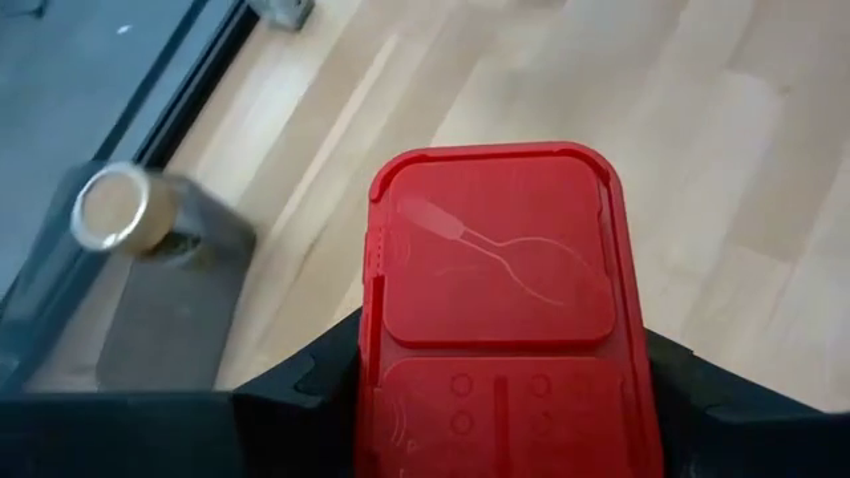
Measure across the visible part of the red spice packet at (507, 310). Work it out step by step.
Actual span ≈ 4.6 cm
Edge pixels: (363, 310), (640, 310)
Span in the image = 640 − 363 = 277 px
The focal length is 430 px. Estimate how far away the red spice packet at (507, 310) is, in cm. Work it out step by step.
Depth = focal length × actual span ÷ span in the image = 430 × 4.6 ÷ 277 = 7.1 cm
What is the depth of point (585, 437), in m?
0.062
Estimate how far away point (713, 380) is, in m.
0.064
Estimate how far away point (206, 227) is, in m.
0.321
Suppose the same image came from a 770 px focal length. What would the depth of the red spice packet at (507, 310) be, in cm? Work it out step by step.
Depth = focal length × actual span ÷ span in the image = 770 × 4.6 ÷ 277 = 12.8 cm
